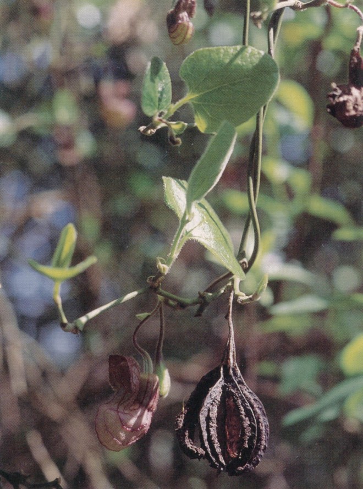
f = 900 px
true distance the young leaf near column 202, row 225 to the green heart-shaped leaf near column 227, row 84 (cm) ... 5
the green heart-shaped leaf near column 227, row 84 camera range (cm) ... 29
range to the young leaf near column 202, row 225 (cm) ... 30
the dried seed capsule near column 224, row 419 depth (cm) ... 29
distance from camera to the curved flower tube near column 126, row 404 (cm) ... 30
camera-to-spot at column 214, row 154 distance (cm) ... 26
distance camera to the spot at column 102, row 419 (cm) ... 30
